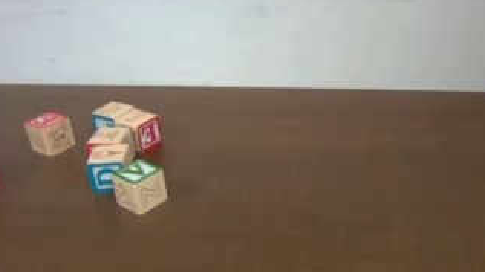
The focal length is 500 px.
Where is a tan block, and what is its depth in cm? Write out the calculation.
Location: (48, 129)
Edge pixels: (44, 113), (55, 153)
Span in pixels = √((55 − 44)² + (153 − 113)²) = 41 px
True span ≈ 4.1 cm
Depth = focal length × true span / span in pixels = 500 × 4.1 / 41 = 50.0 cm
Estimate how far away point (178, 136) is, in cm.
52.3
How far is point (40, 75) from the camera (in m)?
0.643
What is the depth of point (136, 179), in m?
0.396
